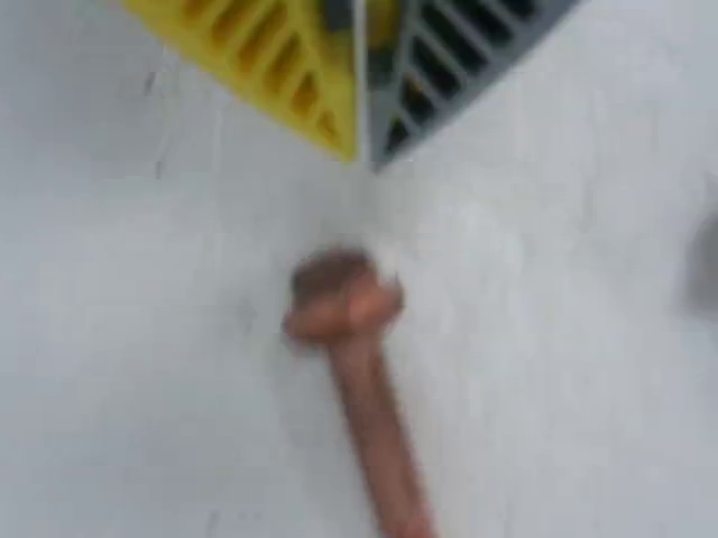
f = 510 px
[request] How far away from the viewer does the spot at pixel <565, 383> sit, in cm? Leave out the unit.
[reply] 17.3
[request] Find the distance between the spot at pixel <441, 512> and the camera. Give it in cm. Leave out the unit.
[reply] 15.5
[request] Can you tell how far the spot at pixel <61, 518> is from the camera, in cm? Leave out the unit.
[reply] 15.1
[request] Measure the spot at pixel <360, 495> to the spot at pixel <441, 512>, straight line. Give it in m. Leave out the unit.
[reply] 0.025
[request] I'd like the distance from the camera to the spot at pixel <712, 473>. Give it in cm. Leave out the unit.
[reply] 16.3
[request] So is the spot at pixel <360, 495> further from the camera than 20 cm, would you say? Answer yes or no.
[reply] no
